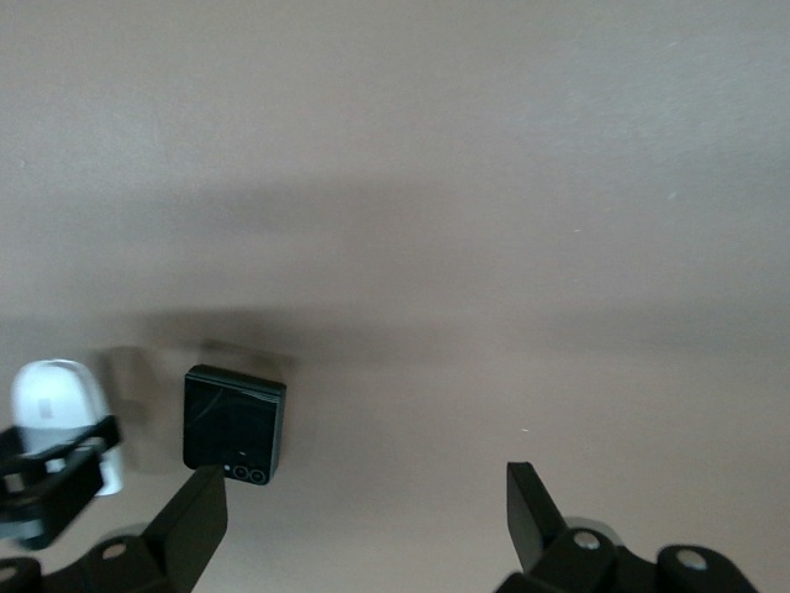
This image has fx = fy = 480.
Input: Stitching this image onto the right end of a panorama, would the phone sit nearer the stitch line than the far edge?
Output: yes
Input: Where would you grab the phone, its left or right side, to pull it out toward the nearest side edge of the image?
Output: left
Input: Would the horizontal pixel coordinate of the centre be larger than that of the held mouse?
Output: yes
Input: Nudging the held mouse so it sits further from the image's vertical centre line means moving it which way, left or right?
Output: left
